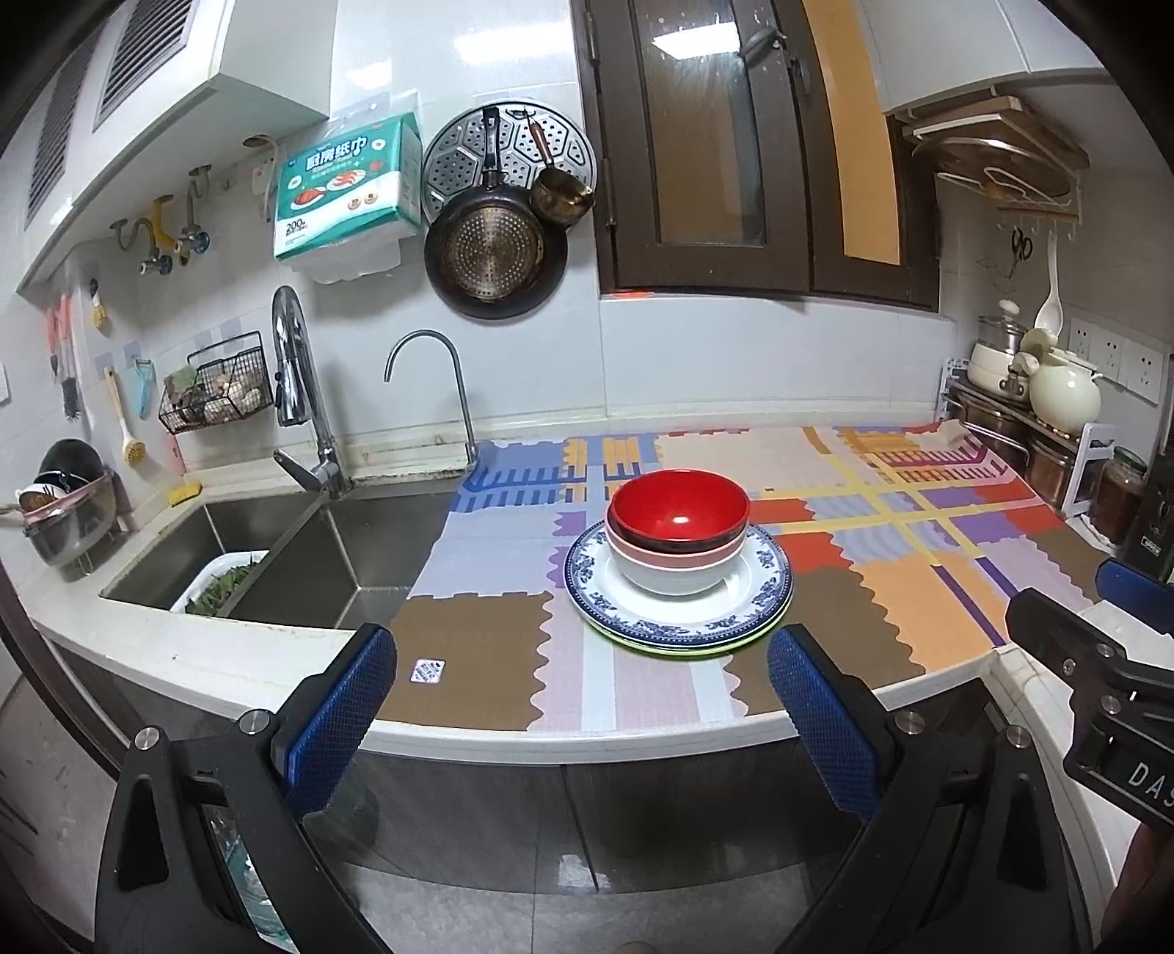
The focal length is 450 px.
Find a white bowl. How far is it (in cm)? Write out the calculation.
Location: (662, 581)
Endpoints: (620, 571), (728, 572)
Span in the image = √((728 − 620)² + (572 − 571)²) = 108 px
Actual span ≈ 9.3 cm
Distance from the camera = focal length × actual span / span in the image = 450 × 9.3 / 108 = 38.8 cm
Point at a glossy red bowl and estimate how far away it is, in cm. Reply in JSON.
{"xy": [666, 511], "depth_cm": 43.4}
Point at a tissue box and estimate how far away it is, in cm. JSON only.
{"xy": [348, 197], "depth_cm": 47.9}
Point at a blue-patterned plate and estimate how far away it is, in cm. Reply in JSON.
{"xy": [752, 594], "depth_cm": 37.9}
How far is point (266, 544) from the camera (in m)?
0.808
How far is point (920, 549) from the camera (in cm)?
42.7
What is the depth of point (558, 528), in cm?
54.5
